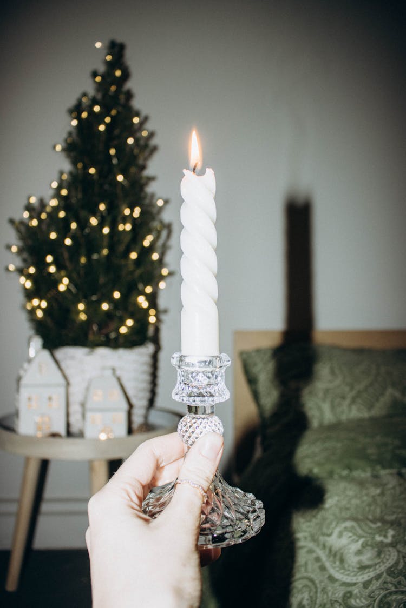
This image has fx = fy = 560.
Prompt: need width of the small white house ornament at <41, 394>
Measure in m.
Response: 0.075 metres

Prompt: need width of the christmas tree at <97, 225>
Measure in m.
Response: 0.273 metres

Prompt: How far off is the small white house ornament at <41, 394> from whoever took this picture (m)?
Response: 0.881 metres

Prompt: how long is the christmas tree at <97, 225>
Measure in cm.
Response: 52.2 centimetres

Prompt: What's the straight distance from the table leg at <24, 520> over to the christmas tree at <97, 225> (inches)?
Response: 19.9 inches

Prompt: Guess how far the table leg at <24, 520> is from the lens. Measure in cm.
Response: 92.5 centimetres

